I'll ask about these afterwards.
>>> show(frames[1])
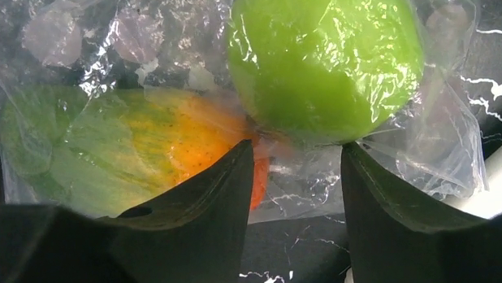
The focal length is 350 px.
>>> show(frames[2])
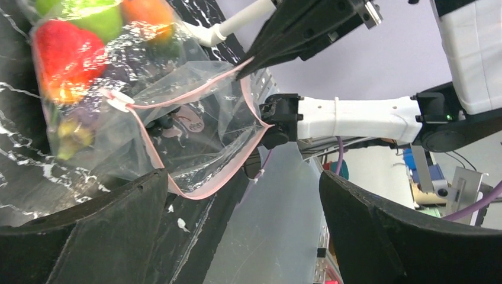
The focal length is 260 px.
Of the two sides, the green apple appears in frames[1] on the right.
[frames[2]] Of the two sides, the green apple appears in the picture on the left.
